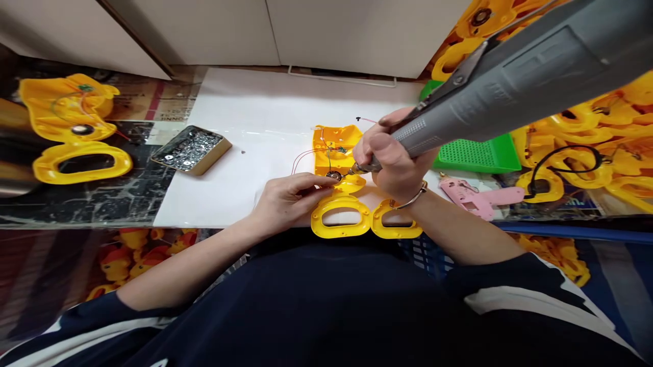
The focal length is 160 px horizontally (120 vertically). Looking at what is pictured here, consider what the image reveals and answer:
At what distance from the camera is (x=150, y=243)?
0.76 metres

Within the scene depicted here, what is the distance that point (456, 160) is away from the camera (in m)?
0.30

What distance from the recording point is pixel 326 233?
230 mm

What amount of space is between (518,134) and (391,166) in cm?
33.4

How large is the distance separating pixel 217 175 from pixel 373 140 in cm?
25.2

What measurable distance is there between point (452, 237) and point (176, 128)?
0.47 meters

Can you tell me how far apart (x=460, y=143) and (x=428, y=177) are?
114mm

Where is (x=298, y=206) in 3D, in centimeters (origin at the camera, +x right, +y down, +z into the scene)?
(-3.8, 3.7, 19.6)

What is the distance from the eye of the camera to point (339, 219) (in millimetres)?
253

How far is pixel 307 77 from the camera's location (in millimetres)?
347

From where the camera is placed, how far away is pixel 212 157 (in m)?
0.26

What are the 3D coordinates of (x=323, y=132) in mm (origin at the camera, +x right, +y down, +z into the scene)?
(-11, -101, 245)

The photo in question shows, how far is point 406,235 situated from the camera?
24.4 cm

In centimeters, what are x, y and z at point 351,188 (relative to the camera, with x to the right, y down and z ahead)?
(3.2, 1.0, 25.6)

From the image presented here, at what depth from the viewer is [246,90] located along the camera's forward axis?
320mm

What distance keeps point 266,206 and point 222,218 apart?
0.10 meters

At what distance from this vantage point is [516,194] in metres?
0.27

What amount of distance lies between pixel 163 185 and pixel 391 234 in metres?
0.35
